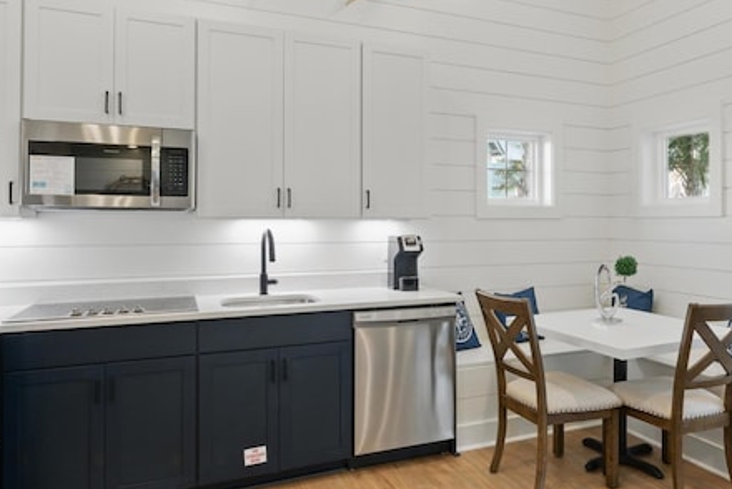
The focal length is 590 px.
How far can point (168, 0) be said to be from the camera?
351cm

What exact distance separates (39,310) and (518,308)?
237 centimetres

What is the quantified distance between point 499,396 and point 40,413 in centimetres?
223

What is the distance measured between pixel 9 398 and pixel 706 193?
4.27 metres

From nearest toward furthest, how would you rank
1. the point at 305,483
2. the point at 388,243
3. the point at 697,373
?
the point at 697,373
the point at 305,483
the point at 388,243

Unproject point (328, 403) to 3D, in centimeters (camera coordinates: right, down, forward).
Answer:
(-19, 85, 325)

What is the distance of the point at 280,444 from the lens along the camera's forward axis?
317cm

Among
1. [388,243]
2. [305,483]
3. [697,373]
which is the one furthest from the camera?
[388,243]

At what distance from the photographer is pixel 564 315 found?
141 inches

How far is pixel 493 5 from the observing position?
14.0 feet

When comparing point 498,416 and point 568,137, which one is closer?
point 498,416

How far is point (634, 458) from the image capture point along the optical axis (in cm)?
326

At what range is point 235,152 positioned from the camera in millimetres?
3309

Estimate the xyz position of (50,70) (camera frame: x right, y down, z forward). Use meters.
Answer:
(-1.53, -0.86, 2.97)

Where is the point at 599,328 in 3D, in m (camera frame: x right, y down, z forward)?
(1.28, 0.46, 3.16)

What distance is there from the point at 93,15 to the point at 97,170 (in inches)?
30.7

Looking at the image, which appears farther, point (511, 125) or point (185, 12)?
point (511, 125)

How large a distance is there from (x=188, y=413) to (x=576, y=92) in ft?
11.9

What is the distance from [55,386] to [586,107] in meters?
4.04

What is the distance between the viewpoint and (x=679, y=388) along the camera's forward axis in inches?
107

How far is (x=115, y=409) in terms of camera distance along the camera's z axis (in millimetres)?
2881

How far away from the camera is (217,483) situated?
3084mm

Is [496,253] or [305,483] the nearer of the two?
[305,483]
